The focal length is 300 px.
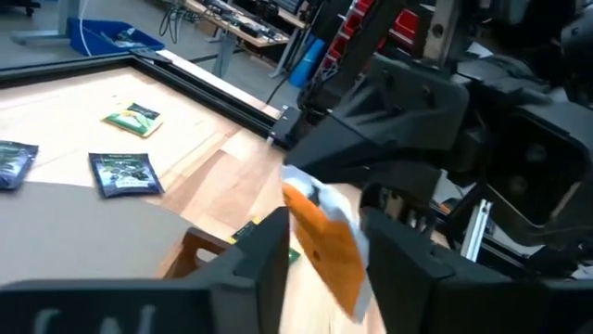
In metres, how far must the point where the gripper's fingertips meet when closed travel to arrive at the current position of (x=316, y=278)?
0.274

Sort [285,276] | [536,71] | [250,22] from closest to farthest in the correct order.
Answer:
[285,276] < [536,71] < [250,22]

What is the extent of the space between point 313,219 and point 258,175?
1.226 feet

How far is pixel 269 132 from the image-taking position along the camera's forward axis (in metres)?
0.590

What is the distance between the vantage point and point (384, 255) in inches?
3.22

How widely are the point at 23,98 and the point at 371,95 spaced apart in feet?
1.451

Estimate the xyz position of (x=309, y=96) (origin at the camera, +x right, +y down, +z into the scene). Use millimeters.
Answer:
(20, -133, 550)

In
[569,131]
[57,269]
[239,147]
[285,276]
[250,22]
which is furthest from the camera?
[250,22]

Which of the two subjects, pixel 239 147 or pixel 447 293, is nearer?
pixel 447 293

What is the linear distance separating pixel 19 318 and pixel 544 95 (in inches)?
7.55

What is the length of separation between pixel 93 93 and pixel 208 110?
0.189 m

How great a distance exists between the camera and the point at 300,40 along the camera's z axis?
3471mm

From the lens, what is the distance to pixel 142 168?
1.200 feet

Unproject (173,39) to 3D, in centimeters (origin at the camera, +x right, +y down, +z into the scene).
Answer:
(-127.5, -132.5, 303.4)

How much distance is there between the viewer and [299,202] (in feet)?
0.383

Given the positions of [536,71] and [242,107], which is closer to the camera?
[536,71]

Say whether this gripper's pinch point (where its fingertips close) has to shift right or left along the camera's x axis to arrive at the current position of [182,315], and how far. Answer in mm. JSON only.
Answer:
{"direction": "left", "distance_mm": 24}

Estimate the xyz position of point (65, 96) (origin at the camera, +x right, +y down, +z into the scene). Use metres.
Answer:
(-0.326, -0.101, 0.414)

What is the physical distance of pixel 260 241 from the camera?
0.077m

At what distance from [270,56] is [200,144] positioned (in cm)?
334.9

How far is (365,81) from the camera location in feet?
0.538

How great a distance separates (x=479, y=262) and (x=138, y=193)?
0.647m

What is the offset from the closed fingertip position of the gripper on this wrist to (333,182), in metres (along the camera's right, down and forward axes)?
(0.006, -0.013, 0.030)

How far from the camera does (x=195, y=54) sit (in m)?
3.043

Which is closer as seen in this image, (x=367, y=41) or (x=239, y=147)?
(x=367, y=41)

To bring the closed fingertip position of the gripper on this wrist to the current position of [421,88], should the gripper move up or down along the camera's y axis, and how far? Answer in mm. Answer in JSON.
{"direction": "up", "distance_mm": 57}

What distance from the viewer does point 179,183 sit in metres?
0.381
